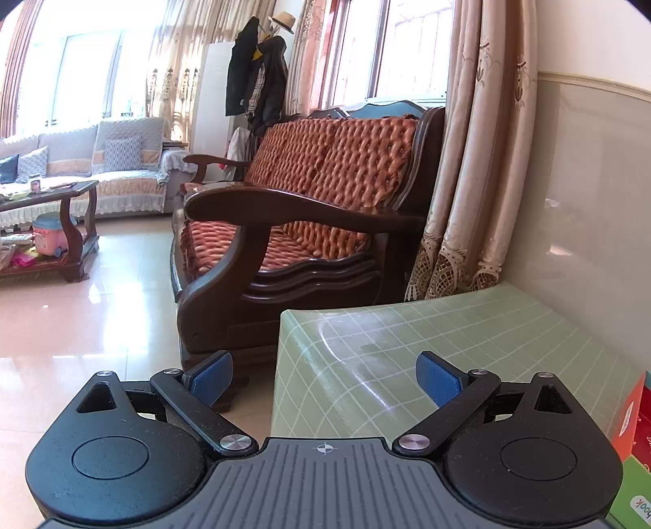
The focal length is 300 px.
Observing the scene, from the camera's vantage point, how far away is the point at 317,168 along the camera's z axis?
3.700ft

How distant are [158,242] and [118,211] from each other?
704mm

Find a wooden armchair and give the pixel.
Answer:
[309,228]

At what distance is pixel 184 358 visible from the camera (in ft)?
1.990

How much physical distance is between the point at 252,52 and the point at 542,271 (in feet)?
7.332

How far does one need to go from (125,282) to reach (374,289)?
42.24 inches

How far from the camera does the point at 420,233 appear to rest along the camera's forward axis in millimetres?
719

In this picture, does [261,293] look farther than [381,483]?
Yes

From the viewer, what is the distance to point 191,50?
89.66 inches

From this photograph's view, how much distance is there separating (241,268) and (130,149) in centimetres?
244.2

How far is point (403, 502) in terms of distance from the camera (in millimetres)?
43

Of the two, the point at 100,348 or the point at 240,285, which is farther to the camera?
the point at 100,348

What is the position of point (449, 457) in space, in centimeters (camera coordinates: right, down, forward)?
(2.7, 3.7, 5.3)

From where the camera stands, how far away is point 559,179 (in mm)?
493

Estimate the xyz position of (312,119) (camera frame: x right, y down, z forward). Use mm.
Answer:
(-56, -745, 1260)

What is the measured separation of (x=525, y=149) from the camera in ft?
1.672

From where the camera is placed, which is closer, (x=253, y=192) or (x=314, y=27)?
(x=253, y=192)

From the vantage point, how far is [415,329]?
0.357 meters

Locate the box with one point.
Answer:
(635, 431)
